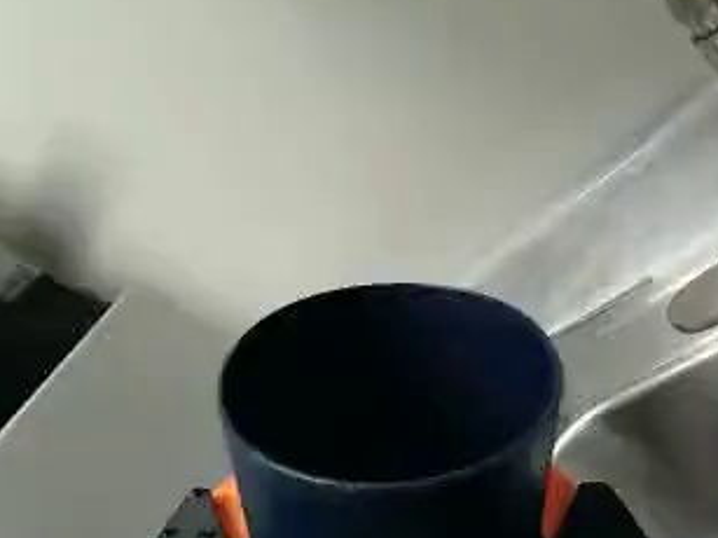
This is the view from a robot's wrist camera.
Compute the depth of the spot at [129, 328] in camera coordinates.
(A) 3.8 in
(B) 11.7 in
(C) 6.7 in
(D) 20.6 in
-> (D)
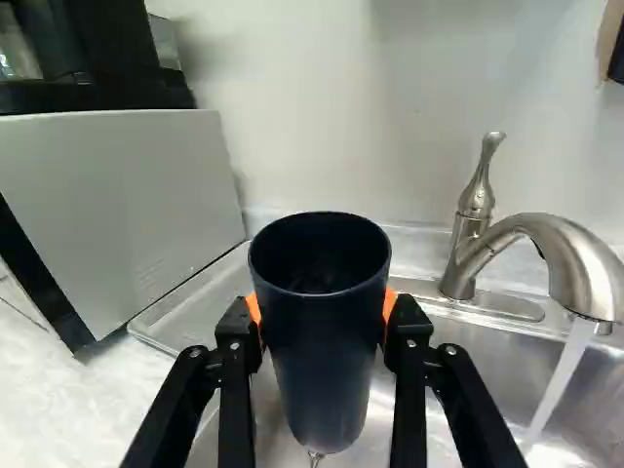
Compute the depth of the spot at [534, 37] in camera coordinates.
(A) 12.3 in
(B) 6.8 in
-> (A)
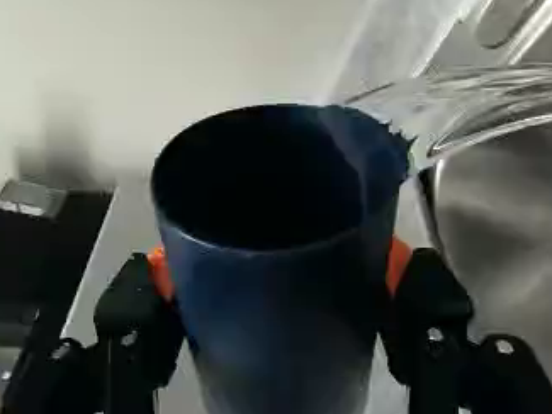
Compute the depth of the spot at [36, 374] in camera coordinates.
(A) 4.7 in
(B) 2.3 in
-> (A)
